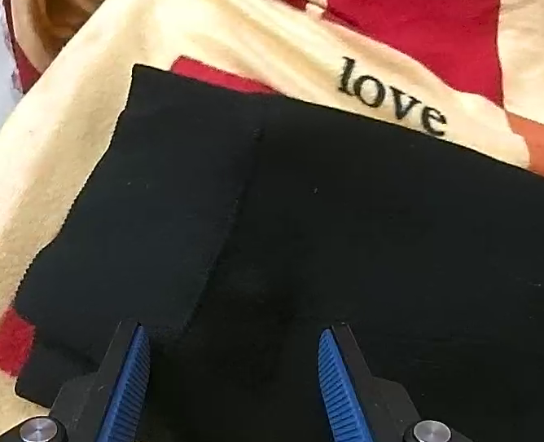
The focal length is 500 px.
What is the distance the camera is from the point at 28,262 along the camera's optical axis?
0.152 meters

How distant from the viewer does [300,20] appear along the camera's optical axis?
0.823 ft

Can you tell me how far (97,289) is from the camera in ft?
0.427

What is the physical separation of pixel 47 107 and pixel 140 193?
0.229ft

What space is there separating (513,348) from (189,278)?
11.3 cm

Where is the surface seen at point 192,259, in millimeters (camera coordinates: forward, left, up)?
(143, 23, -11)

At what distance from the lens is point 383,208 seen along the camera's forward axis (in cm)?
17.5

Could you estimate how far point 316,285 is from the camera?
15.3 cm

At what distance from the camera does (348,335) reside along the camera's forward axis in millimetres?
116

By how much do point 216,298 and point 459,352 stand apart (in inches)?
3.22

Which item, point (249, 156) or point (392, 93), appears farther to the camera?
point (392, 93)

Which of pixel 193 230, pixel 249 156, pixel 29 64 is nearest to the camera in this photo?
pixel 193 230

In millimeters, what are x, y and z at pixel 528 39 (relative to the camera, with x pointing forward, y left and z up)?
(285, -172, 118)

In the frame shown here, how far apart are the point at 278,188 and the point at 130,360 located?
84mm

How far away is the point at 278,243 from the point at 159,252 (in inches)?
1.50

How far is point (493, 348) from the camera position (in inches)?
6.10

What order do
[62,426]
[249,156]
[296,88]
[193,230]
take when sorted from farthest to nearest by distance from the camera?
[296,88] > [249,156] > [193,230] > [62,426]

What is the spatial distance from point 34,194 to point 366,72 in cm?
15.5

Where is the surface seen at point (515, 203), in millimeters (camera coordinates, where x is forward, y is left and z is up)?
(188, -100, 7)

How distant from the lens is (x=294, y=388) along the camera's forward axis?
133 millimetres

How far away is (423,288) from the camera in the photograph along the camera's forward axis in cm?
16.2

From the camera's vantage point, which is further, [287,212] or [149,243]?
[287,212]

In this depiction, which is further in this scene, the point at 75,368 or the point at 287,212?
the point at 287,212
